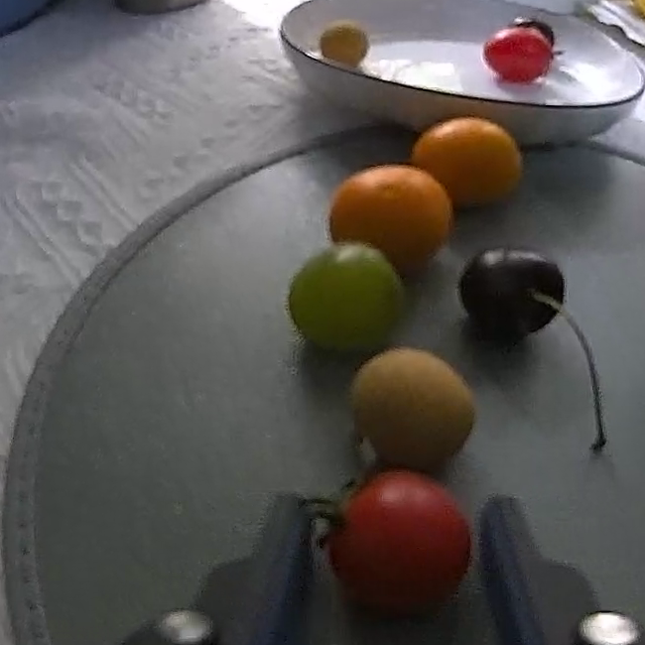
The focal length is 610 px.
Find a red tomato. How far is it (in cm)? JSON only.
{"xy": [403, 540], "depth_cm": 10.7}
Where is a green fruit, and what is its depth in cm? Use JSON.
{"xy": [347, 299], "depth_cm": 14.8}
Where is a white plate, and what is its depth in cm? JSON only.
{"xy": [425, 69], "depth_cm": 28.3}
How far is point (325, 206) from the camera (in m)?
0.21
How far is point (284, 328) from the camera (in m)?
0.17
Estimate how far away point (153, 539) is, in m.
0.12
